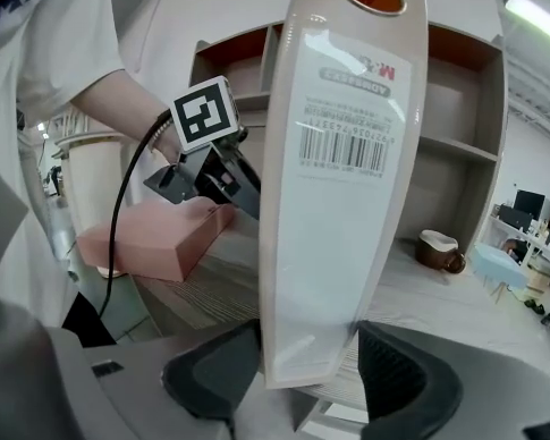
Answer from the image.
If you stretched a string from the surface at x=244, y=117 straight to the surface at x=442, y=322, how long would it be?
approximately 0.737 m
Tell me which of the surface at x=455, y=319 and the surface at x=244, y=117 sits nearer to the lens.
the surface at x=455, y=319
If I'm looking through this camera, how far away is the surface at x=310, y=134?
approximately 0.050 m
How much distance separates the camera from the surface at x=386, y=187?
approximately 0.056 m
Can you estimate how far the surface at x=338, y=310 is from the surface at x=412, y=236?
approximately 0.477 m
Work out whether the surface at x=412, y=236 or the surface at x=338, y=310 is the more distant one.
the surface at x=412, y=236
